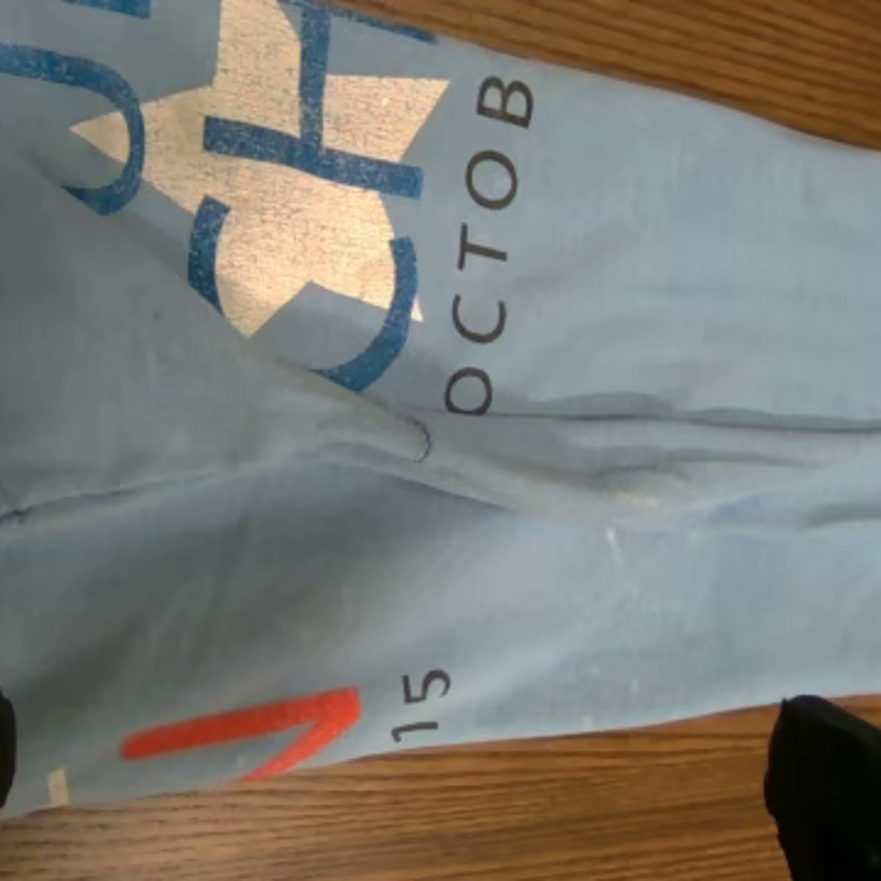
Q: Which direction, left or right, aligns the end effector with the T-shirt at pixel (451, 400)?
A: Confirmed: right.
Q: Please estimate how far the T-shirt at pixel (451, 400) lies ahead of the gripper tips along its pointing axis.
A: 0.123 m from the fingertips.
